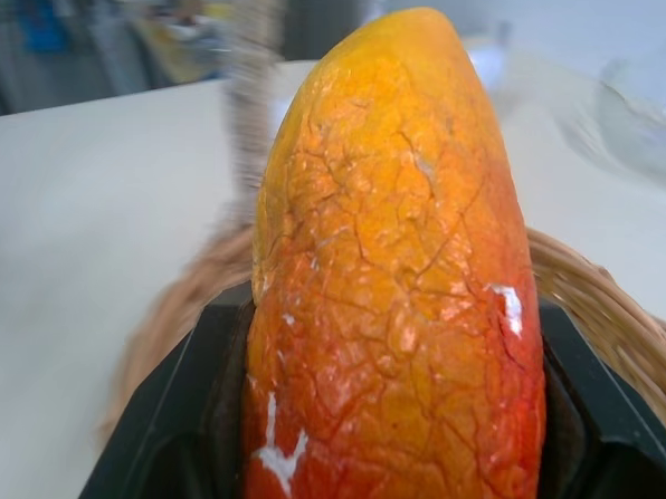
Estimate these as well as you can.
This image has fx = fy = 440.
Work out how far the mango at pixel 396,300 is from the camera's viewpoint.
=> 2.2in
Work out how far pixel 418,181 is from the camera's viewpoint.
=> 2.4in
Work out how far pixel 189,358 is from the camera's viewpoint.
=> 2.4in
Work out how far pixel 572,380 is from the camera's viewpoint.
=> 2.4in
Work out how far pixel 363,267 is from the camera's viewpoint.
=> 2.3in
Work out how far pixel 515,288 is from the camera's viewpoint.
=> 2.4in
